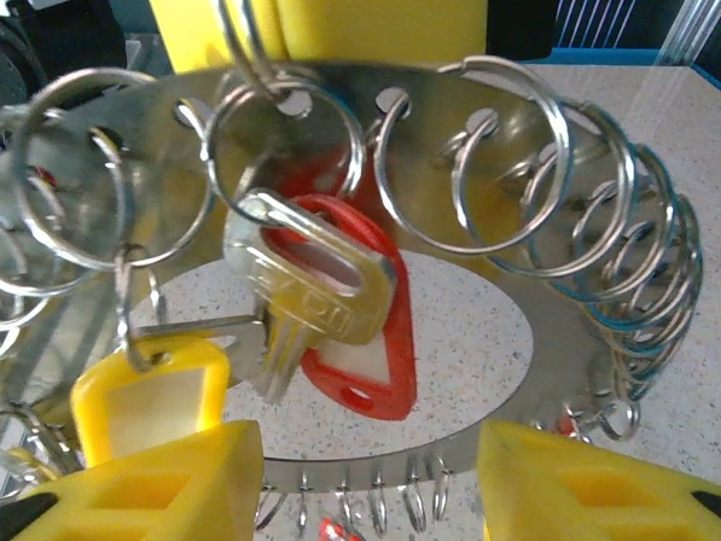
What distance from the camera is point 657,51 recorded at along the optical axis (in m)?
0.74

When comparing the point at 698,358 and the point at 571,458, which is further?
the point at 698,358

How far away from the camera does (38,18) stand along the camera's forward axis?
0.972 feet

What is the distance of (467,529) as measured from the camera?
0.24 m

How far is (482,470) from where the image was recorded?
0.09m

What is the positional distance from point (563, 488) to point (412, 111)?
55 mm

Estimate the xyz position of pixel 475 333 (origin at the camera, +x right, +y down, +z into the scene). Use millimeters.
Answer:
(80, 44, 329)

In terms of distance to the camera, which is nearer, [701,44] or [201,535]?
[201,535]

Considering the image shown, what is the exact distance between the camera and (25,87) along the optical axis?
31.3cm

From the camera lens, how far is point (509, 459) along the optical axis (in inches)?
2.97

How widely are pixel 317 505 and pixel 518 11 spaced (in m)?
0.24

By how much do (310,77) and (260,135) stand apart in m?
0.01

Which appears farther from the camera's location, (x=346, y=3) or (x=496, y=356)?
(x=496, y=356)

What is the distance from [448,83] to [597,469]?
2.34 inches

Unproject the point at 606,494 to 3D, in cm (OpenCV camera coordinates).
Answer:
(3.7, 3.4, 7.1)

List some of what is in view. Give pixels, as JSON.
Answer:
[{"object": "flat grey keyring", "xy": [458, 203]}]

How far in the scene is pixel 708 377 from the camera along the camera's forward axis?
0.32 metres

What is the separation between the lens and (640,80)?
2.080 feet
